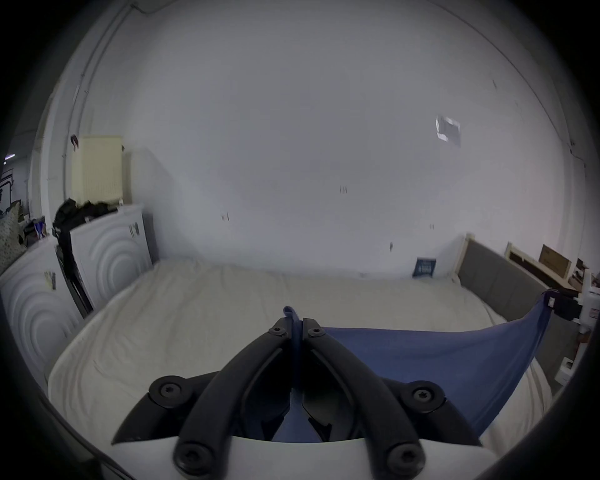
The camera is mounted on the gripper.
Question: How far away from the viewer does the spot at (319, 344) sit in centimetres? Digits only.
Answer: 7.6

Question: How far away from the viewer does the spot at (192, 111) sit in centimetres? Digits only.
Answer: 74.5

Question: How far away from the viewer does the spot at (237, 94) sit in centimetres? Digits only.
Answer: 72.0

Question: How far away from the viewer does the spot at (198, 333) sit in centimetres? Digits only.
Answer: 48.6

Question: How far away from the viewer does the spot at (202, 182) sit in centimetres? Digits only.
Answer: 89.8

